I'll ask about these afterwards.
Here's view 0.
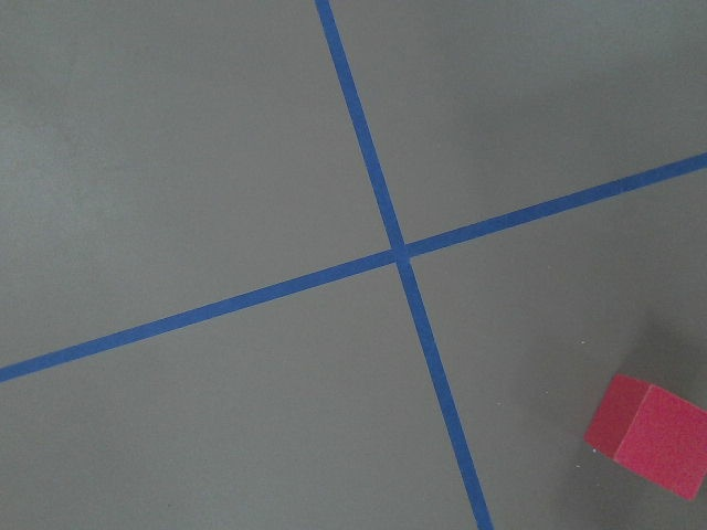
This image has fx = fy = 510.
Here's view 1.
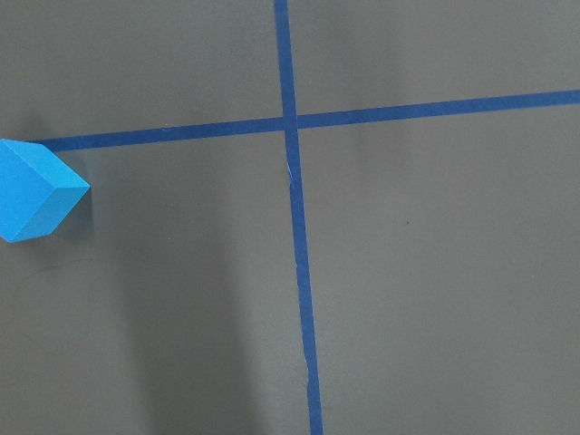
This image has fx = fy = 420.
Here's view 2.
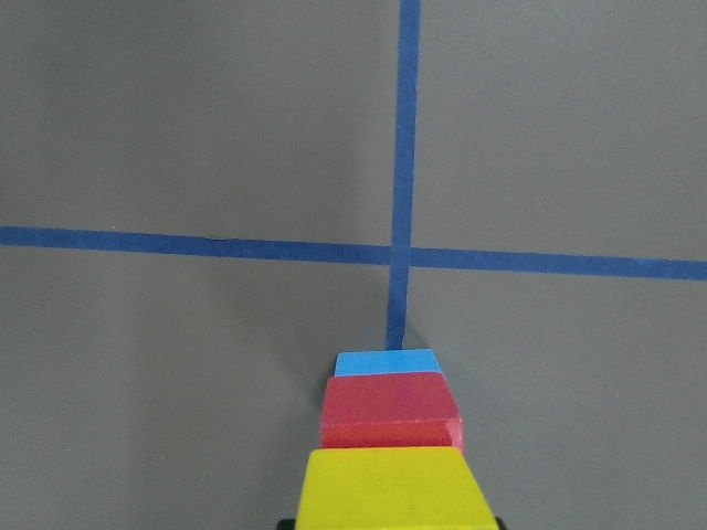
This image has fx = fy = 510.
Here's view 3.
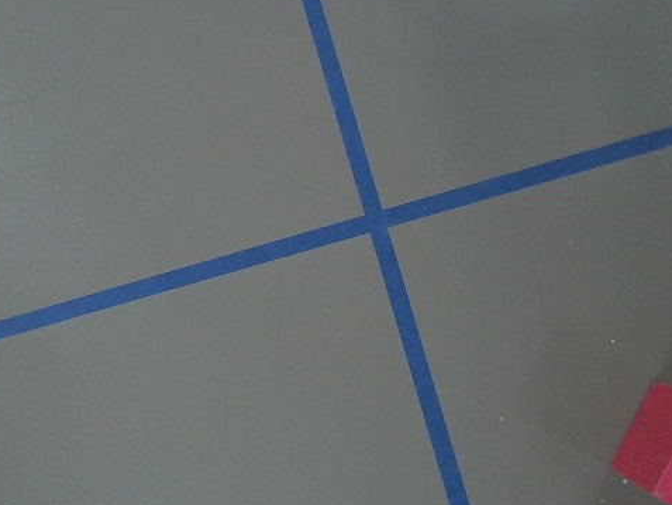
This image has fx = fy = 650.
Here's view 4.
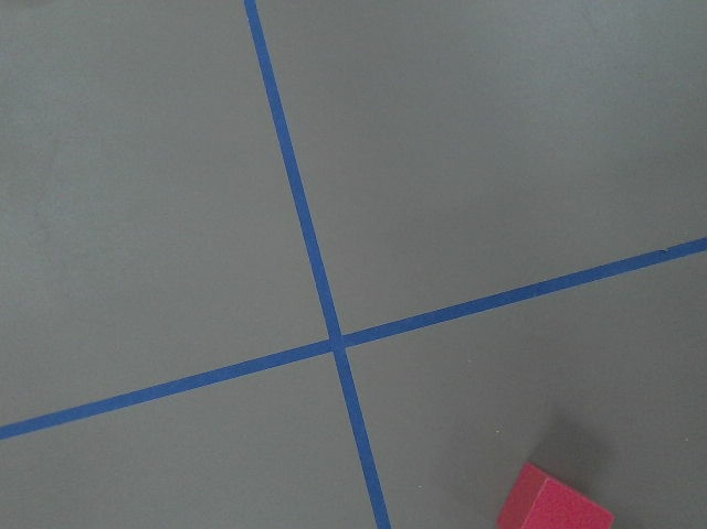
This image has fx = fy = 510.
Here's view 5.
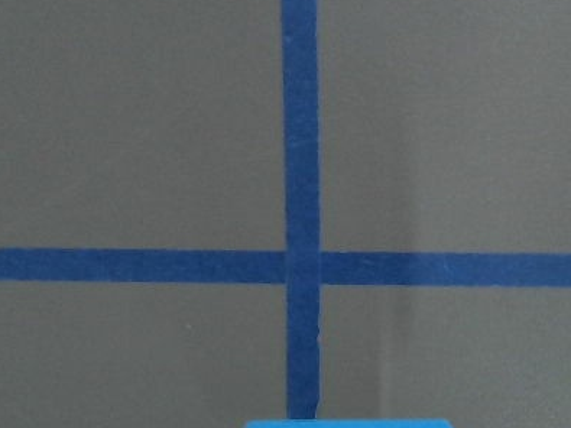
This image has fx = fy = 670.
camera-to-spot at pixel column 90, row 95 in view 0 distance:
39.1 centimeters.
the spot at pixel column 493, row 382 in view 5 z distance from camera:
19.6 centimeters.
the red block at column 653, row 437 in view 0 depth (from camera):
29.7 centimeters.
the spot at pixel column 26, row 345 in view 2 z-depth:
27.5 centimeters.
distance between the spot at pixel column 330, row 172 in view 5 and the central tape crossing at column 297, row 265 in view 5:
2.9 centimeters.
